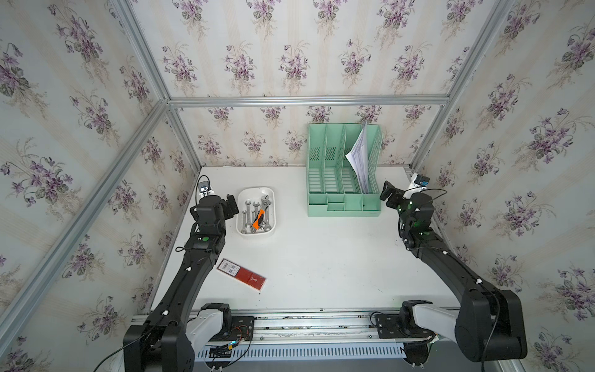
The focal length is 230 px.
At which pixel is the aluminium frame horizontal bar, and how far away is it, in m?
(209, 99), 0.974 m
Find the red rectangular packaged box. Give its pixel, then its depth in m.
(256, 281), 0.832 m
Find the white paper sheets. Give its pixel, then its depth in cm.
(357, 154), 90.9 cm
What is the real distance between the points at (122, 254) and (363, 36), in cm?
112.0
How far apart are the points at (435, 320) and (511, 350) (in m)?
0.16
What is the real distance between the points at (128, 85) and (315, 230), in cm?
87.2
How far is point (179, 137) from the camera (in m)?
1.08
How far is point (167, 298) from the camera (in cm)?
44.3
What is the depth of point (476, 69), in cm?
85.9
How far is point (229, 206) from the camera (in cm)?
72.9
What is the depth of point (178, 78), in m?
0.90
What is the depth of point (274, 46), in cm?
83.7
